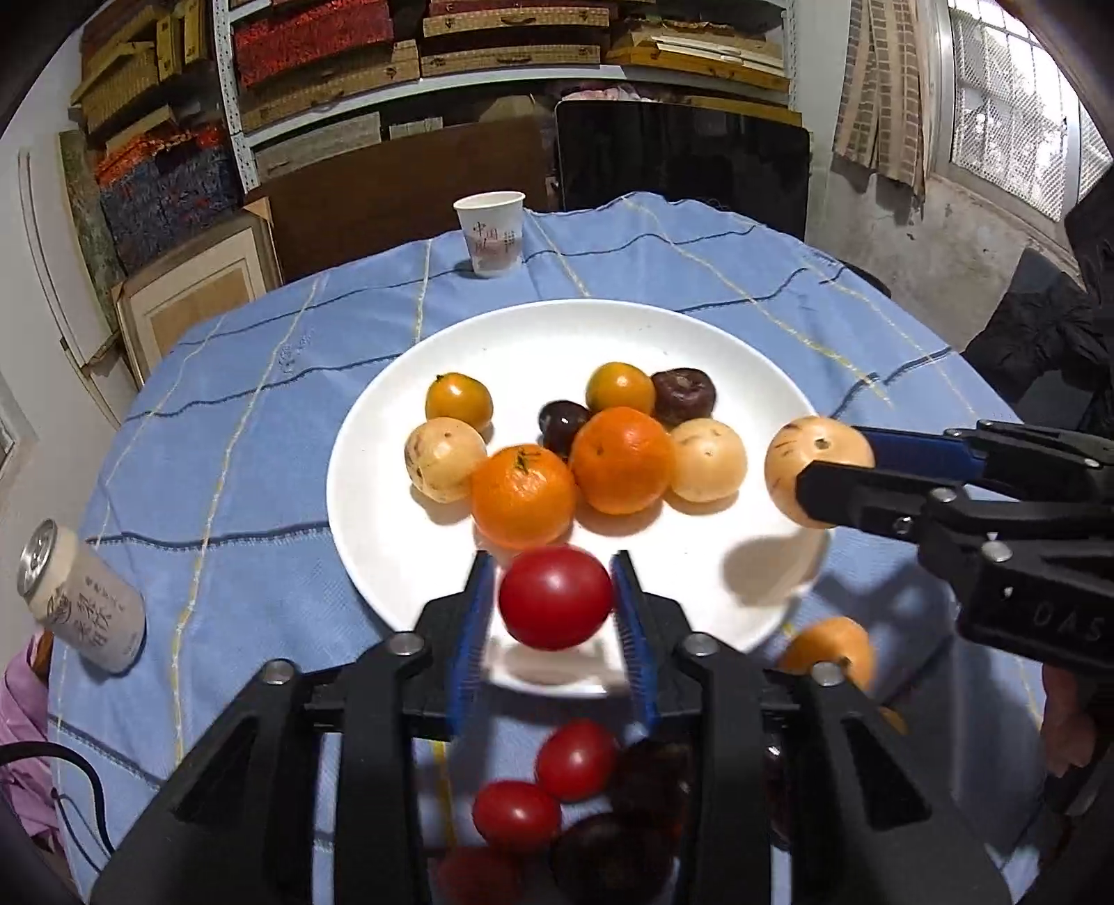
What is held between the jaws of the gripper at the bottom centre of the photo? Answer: A small red tomato
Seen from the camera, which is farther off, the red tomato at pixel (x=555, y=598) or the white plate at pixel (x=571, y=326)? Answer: the white plate
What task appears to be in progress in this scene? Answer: Placing produce onto a plate
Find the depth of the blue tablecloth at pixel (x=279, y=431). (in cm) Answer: about 27.2 cm
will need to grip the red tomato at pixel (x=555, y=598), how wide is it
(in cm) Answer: about 3.0 cm
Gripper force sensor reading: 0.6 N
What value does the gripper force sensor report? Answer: The gripper force sensor reports 0.6 N.
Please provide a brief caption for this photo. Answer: Two grippers handling produce above a plate
